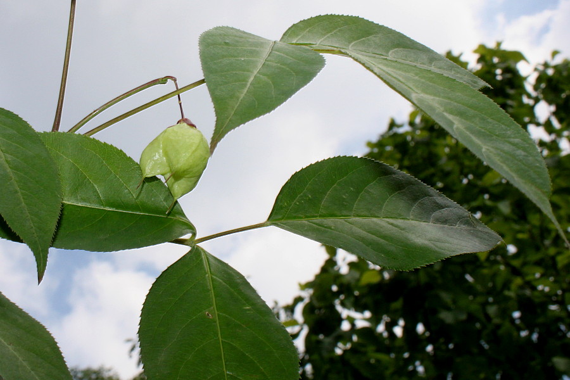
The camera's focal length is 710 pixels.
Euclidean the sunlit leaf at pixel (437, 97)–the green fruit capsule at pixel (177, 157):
9.8 centimetres.
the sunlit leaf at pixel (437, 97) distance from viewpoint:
23.5 centimetres.
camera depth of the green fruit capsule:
26.7 centimetres.
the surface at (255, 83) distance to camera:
22.3 centimetres.
